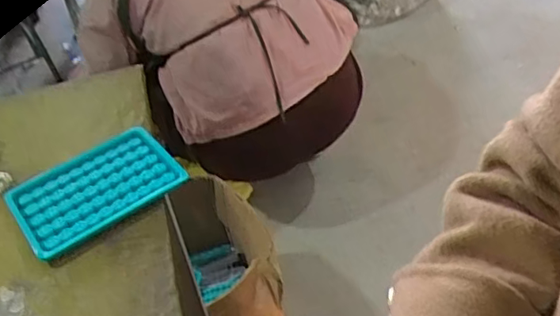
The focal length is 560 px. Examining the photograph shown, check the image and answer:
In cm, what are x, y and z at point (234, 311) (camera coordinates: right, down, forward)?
(-7.2, 24.4, 90.1)

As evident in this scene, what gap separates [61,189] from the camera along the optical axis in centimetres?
47.2

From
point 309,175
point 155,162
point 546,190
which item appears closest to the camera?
point 546,190

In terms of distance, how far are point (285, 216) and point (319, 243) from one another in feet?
0.591

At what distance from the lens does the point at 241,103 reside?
108.0cm

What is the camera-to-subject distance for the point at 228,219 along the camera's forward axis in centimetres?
109.9

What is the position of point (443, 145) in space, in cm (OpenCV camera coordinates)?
(45.4, -3.4, 155.7)

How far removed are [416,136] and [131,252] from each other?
49.49 inches

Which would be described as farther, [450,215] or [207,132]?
[207,132]

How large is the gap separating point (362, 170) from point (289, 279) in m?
0.376

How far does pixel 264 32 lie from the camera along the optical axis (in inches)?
41.23

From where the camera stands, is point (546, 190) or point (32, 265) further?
point (32, 265)

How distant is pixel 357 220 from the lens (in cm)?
136.2

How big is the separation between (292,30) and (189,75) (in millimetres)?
212

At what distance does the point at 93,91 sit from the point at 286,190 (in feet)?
2.833

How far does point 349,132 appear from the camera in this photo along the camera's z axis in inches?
60.37

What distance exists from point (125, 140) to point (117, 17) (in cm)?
61.7

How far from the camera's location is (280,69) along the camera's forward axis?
1.068m

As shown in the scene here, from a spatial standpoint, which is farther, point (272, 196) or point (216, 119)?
point (272, 196)

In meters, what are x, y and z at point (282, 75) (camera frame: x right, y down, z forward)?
(0.005, -0.157, 1.074)

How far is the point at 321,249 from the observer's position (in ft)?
4.295

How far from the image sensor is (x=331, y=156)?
1492mm

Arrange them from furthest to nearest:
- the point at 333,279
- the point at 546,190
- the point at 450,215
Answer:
the point at 333,279 → the point at 450,215 → the point at 546,190
